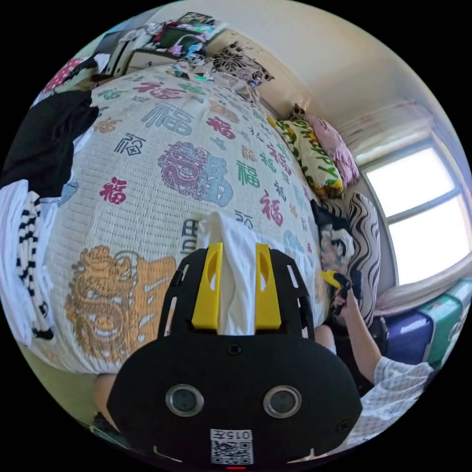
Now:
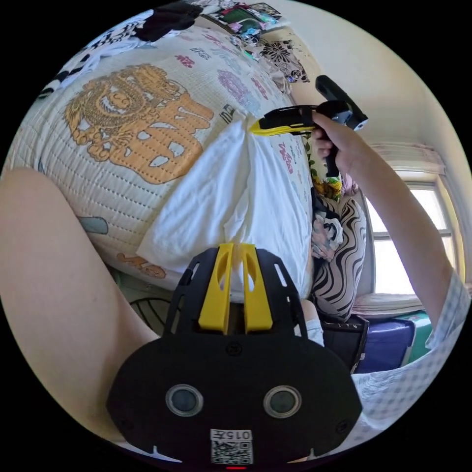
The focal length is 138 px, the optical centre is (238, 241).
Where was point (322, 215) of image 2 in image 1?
[328, 228]
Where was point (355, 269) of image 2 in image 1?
[371, 276]
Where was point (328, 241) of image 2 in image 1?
[339, 258]
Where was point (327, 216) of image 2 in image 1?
[333, 227]
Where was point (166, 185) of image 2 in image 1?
hidden
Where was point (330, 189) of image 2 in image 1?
[331, 189]
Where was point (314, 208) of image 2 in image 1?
[319, 224]
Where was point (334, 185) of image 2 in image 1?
[334, 185]
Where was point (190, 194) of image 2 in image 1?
hidden
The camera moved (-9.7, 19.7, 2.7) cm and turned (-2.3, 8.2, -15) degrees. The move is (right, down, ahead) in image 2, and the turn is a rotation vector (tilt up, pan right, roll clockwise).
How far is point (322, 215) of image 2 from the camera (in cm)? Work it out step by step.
Match in image 1: (328, 228)
Lens distortion: too large to triangulate
Estimated depth ≈ 80.6 cm
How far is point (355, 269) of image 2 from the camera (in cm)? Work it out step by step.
Match in image 1: (371, 276)
Lens distortion: too large to triangulate
Estimated depth ≈ 65.5 cm
